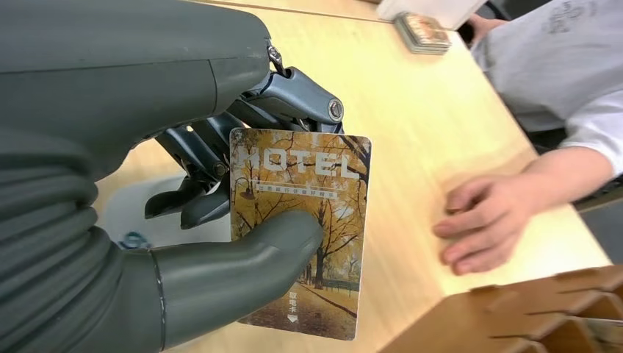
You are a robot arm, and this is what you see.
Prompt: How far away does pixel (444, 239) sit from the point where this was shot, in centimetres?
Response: Around 30.0 centimetres

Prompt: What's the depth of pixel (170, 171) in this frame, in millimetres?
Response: Around 200 millimetres

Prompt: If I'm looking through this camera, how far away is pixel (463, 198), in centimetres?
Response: Around 31.5 centimetres

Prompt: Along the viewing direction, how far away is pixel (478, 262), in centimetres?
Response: Around 28.4 centimetres

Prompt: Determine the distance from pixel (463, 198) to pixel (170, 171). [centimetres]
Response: Around 26.8 centimetres

